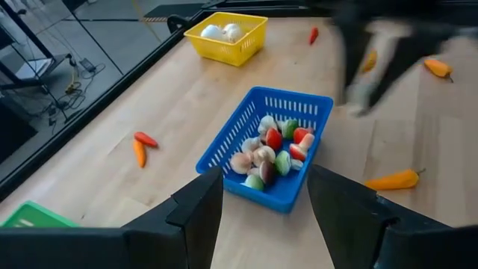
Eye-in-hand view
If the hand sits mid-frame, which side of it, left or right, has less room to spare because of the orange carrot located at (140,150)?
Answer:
Left.
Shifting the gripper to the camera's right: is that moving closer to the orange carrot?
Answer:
No.
